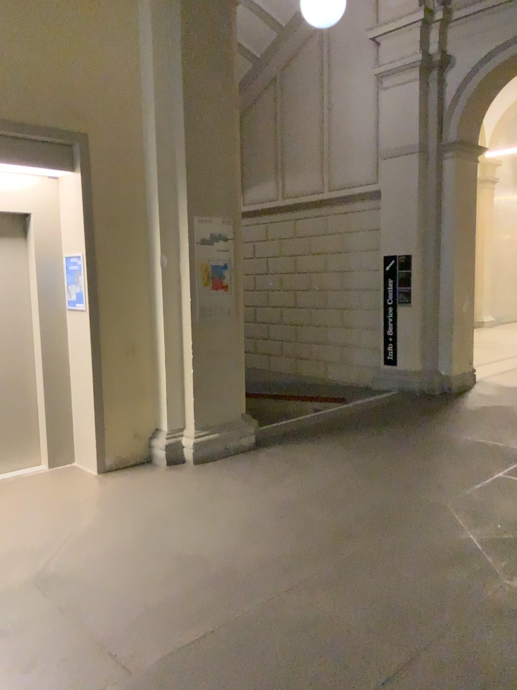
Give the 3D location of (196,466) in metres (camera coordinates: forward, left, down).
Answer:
(4.79, 0.53, 1.03)

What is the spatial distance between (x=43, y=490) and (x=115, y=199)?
233cm

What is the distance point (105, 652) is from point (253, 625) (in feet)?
2.11

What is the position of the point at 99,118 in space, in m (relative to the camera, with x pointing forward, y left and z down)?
(4.52, 1.26, -1.76)

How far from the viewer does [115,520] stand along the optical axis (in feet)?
12.2

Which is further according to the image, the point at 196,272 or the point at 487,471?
the point at 196,272

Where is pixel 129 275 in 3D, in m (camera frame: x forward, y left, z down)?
(4.83, 1.10, -0.57)

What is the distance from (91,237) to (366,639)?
345 cm

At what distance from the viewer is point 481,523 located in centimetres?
358

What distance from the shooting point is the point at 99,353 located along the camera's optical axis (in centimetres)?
462

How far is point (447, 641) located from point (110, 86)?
4418mm

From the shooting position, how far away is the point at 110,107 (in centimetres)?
459

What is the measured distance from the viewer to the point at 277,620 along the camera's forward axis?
8.58ft

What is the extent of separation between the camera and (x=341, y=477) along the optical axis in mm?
4391

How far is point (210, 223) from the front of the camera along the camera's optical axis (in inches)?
196

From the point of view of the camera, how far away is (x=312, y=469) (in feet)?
15.0

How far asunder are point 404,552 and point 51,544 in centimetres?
205

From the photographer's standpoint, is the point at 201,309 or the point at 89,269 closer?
the point at 89,269

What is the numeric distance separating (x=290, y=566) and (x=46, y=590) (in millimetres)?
1265

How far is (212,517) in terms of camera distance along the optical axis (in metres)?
3.73
